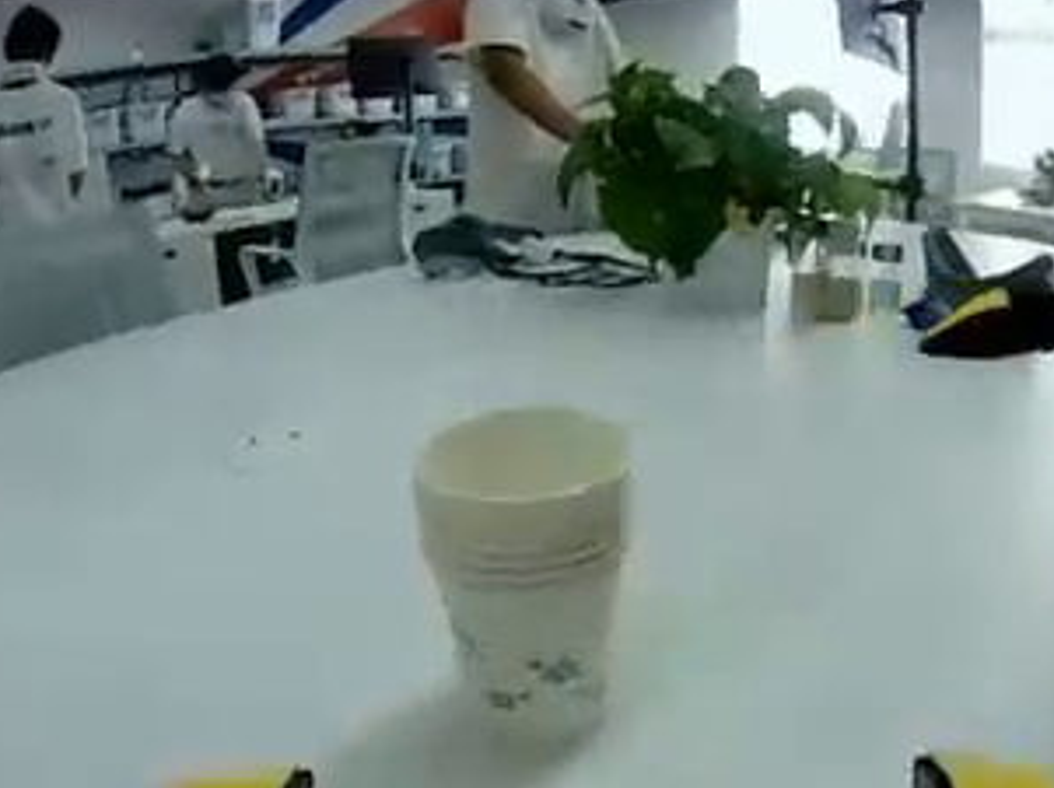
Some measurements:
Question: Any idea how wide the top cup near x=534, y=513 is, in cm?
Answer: Around 7 centimetres, I'd say.

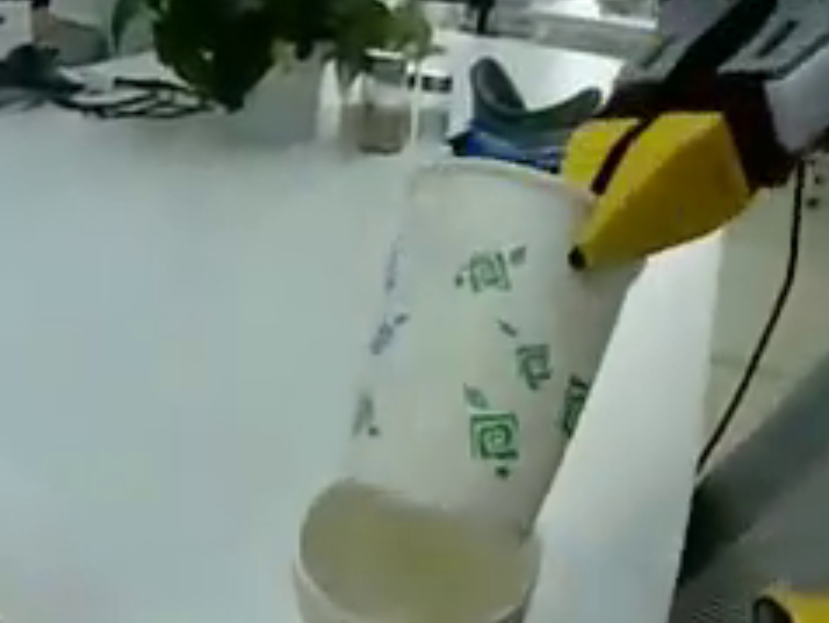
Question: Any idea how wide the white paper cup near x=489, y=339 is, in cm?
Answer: Around 6 centimetres, I'd say.

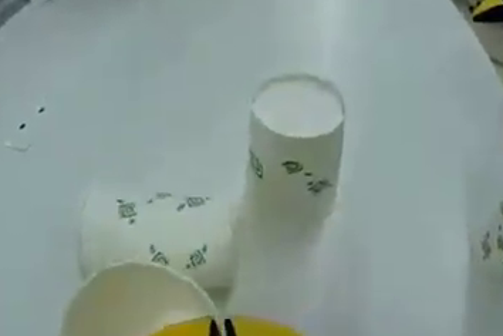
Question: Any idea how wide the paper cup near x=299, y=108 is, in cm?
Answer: Around 5 centimetres, I'd say.

